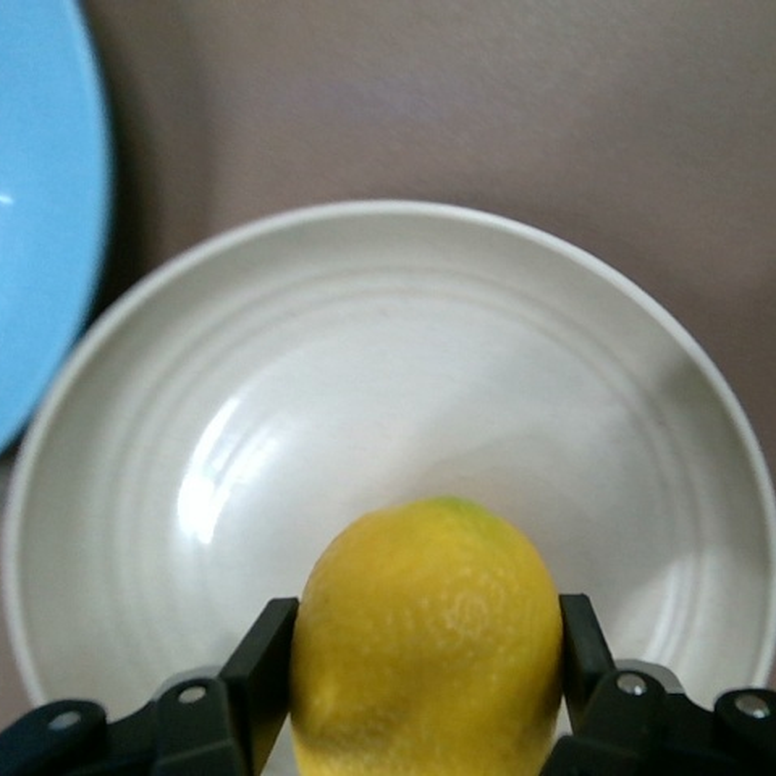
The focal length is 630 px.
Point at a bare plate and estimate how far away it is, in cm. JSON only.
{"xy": [435, 372], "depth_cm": 15.9}
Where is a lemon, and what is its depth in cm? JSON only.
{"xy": [429, 637], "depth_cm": 11.5}
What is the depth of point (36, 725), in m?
0.101
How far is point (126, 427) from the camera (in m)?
0.156
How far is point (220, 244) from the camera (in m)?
0.139
